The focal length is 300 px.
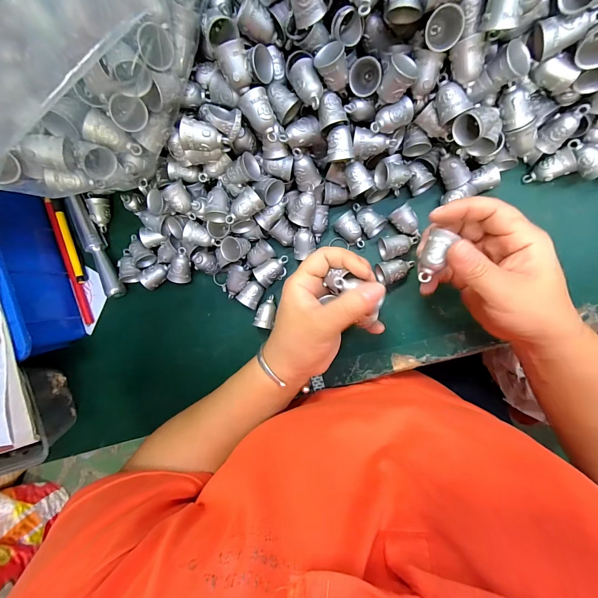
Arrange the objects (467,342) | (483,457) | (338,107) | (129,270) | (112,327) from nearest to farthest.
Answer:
(483,457), (338,107), (467,342), (129,270), (112,327)

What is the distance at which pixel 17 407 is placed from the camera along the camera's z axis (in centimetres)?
28.5

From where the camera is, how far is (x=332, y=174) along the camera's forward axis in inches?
11.50

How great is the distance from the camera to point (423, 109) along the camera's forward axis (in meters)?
0.255

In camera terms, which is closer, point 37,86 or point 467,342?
point 37,86

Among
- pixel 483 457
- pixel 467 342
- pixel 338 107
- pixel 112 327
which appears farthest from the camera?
pixel 112 327

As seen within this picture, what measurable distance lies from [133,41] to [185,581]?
31.7 centimetres

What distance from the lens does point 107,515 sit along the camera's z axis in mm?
198

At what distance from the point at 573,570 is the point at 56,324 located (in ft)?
1.599

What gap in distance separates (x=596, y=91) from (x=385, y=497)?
0.336 m

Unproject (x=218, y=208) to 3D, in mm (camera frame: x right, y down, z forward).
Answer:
(-75, -84, 281)

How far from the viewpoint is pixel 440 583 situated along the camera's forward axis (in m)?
0.130

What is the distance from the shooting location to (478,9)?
208 millimetres

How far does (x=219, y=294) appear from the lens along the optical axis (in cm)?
33.8

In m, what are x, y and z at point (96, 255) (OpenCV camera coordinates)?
(-0.232, -0.050, 0.346)

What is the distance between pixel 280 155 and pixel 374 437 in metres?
0.248

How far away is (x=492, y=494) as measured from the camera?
0.575 feet

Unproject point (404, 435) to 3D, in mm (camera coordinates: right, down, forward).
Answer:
(76, 99, 218)

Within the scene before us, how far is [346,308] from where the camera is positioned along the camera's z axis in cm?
21.3

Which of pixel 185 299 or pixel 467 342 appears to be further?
pixel 185 299

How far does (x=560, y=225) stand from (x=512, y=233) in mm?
147

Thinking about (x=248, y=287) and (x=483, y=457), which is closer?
(x=483, y=457)

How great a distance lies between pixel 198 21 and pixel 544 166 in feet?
1.040
